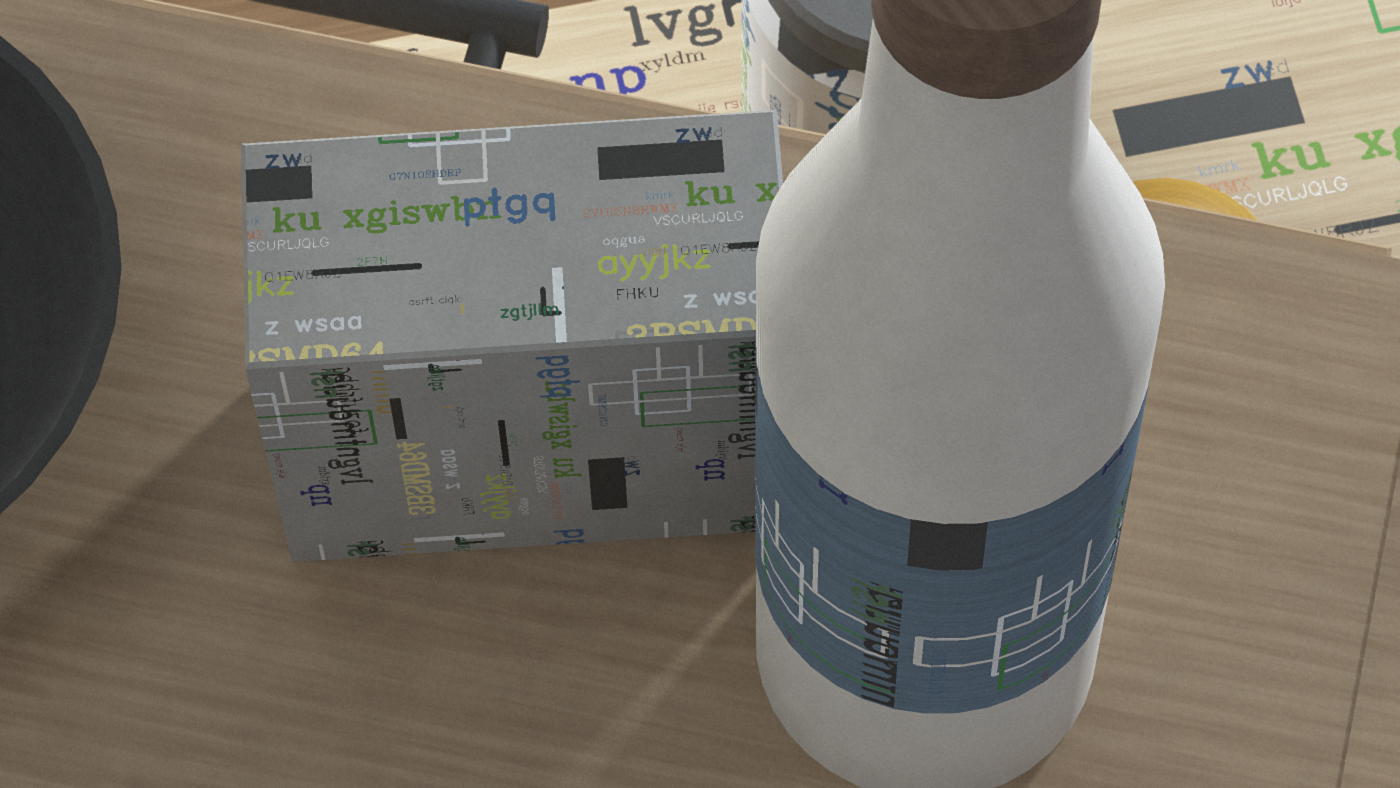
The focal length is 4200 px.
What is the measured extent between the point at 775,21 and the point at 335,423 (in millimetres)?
413

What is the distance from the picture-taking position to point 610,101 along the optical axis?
31.06 inches

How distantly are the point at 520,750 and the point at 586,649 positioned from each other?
0.022 metres

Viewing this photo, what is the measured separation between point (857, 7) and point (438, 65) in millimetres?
278

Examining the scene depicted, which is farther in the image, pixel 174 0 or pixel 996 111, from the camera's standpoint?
pixel 174 0

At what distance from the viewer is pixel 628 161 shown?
694 millimetres

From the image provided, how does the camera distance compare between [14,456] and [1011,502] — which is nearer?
[1011,502]

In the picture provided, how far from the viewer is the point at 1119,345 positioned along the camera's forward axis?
1.974ft

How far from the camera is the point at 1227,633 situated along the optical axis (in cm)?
74.0

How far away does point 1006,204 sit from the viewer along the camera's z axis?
1.857 ft

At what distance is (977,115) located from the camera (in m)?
0.546

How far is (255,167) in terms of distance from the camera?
2.277ft

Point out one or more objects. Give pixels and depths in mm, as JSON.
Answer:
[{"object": "bottle", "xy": [949, 399], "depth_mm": 595}]

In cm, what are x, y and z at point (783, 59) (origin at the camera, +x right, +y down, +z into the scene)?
(2.2, -8.7, 109.1)

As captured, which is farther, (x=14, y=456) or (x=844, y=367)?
(x=14, y=456)

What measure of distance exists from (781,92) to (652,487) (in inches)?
15.41

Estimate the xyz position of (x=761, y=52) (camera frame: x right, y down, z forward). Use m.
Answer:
(0.016, -0.090, 1.104)

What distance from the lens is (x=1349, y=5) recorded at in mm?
1232
